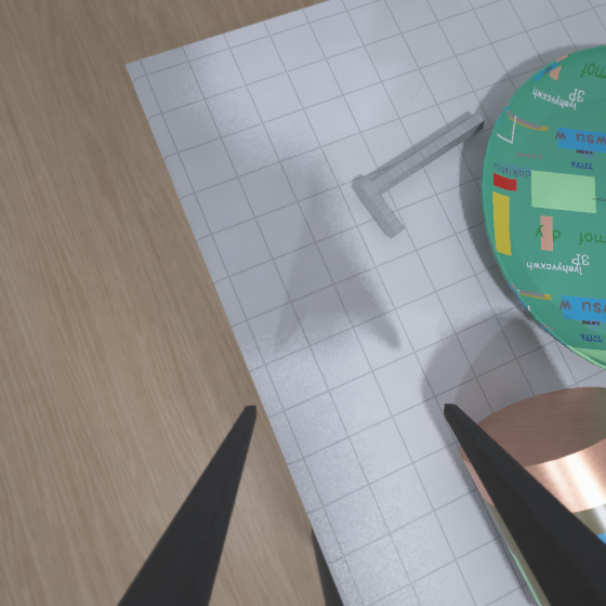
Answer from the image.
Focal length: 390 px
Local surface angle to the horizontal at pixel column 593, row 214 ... 0°
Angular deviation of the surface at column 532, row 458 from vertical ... 0°
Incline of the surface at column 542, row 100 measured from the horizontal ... 26°
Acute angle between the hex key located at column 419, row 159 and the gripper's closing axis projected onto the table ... 34°
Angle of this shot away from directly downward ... 9°
